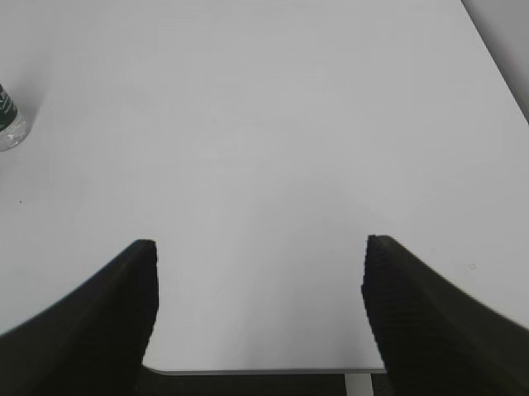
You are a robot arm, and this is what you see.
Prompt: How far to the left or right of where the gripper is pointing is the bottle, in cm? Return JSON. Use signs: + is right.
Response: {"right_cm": -25.6}

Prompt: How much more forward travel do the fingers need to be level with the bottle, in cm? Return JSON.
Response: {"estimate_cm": 32.5}

